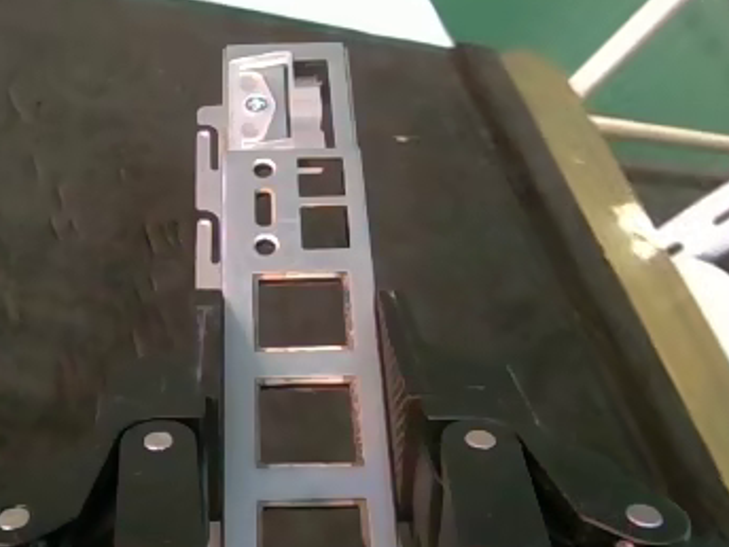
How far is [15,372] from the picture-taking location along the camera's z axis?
19.0cm

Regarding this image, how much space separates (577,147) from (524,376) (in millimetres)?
123

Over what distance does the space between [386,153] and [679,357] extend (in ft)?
0.414

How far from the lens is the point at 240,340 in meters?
0.156

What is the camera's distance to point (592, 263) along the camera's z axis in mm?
344

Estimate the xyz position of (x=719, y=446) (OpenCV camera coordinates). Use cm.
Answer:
(11.7, 5.8, 32.2)

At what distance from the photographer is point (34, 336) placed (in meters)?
0.197

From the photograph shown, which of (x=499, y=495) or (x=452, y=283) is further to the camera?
(x=452, y=283)

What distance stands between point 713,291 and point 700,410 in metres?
0.140

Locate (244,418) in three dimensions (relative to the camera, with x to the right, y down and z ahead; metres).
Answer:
(-0.020, 0.023, 0.147)

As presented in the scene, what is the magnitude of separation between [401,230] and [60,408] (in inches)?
5.48

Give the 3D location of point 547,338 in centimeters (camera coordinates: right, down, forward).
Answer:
(5.9, 2.2, 31.2)

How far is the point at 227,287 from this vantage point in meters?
0.162

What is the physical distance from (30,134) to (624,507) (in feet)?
0.578

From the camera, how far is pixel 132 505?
0.342 feet

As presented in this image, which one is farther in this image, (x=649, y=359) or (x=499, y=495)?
(x=649, y=359)

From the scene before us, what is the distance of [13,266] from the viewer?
204 mm

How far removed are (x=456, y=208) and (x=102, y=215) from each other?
0.135m

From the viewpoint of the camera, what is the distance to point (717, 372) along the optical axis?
0.344m

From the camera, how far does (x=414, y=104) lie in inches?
13.52
